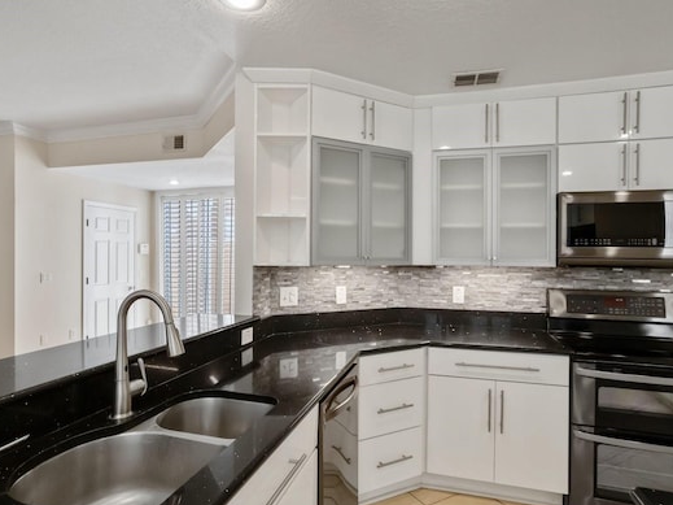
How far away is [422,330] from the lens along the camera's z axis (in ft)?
9.30

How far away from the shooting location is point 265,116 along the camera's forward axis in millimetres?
2561

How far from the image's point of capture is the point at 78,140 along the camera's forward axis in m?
4.43

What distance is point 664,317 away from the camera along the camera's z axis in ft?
8.32

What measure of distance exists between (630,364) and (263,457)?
2.04 meters

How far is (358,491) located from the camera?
222cm

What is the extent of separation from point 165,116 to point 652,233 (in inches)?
160

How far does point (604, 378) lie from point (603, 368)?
0.05 m

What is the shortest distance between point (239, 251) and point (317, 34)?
1.30 metres

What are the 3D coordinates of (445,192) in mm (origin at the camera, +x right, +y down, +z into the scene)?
(764, -418, 2877)

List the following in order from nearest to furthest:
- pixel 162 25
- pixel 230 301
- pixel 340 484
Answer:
pixel 340 484
pixel 162 25
pixel 230 301

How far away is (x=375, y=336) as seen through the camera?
2.62 meters

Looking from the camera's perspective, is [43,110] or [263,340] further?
[43,110]

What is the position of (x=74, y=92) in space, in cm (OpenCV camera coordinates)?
(-216, -131, 337)

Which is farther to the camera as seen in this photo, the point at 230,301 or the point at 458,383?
the point at 230,301

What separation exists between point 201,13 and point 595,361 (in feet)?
8.71

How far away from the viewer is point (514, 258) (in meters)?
2.71

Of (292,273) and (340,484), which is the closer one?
(340,484)

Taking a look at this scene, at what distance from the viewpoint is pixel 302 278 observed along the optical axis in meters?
2.78

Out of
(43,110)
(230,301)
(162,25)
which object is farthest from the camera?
(230,301)

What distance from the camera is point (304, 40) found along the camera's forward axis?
7.09 ft

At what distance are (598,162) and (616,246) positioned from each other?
1.76 feet

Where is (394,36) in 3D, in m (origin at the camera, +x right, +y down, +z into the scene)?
(0.30, -1.10, 2.10)
